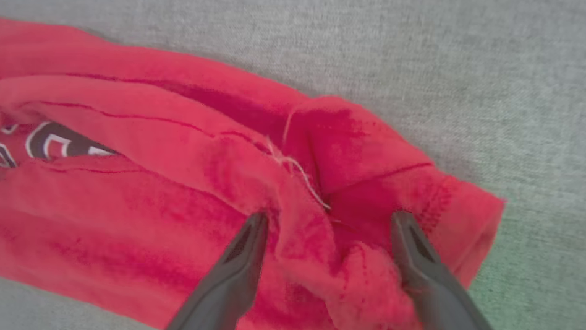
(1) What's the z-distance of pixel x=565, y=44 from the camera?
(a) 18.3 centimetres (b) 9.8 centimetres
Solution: (b)
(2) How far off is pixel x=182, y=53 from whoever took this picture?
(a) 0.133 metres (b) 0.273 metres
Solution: (a)
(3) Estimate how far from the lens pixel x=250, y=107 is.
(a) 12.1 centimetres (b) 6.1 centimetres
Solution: (a)
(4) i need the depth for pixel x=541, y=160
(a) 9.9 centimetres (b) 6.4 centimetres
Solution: (a)
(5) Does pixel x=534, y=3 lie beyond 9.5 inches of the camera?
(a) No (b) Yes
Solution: (a)
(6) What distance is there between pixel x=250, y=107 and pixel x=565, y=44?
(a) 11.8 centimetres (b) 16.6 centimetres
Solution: (a)
